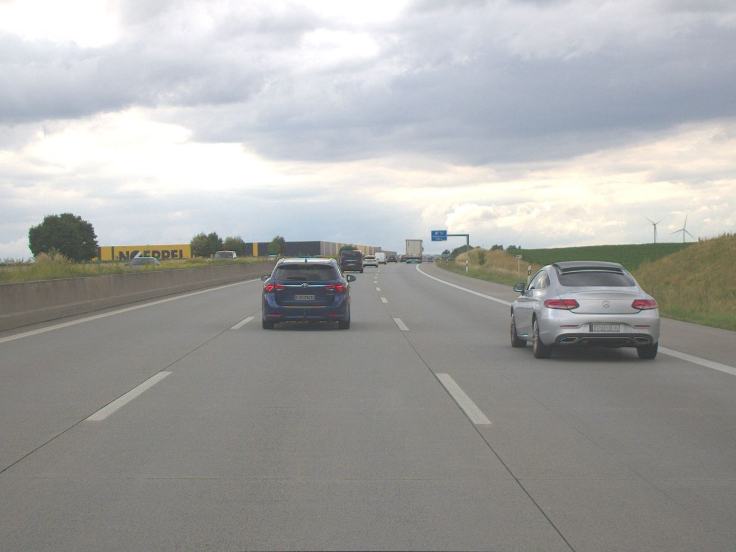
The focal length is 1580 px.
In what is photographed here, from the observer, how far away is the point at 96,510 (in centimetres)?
941

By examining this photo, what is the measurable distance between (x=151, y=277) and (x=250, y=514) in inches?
1663

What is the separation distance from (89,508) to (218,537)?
4.02ft

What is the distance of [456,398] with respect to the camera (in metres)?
16.8

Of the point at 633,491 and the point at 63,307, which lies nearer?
the point at 633,491

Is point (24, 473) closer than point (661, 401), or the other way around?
point (24, 473)

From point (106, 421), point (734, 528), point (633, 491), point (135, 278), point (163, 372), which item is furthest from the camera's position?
point (135, 278)

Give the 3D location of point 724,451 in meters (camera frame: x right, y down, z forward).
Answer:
(2.81, 1.38, 12.46)

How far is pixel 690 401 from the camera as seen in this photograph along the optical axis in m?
16.6

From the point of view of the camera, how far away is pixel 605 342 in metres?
20.9

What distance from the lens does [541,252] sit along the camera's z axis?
74.8 m

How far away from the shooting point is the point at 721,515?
369 inches

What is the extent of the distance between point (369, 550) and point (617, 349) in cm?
1350

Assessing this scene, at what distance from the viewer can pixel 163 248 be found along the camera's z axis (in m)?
60.0

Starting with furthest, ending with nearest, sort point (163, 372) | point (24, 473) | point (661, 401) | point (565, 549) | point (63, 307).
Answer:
1. point (63, 307)
2. point (163, 372)
3. point (661, 401)
4. point (24, 473)
5. point (565, 549)

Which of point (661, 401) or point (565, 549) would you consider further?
point (661, 401)

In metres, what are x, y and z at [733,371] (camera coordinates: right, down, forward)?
(4.78, 1.25, 20.69)

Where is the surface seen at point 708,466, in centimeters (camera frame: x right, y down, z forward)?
(248, 138, 1149)

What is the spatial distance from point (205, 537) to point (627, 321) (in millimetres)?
13114

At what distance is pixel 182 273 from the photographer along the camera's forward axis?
59.7 meters

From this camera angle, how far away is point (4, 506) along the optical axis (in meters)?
9.48

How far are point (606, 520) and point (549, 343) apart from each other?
572 inches

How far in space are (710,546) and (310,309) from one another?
842 inches
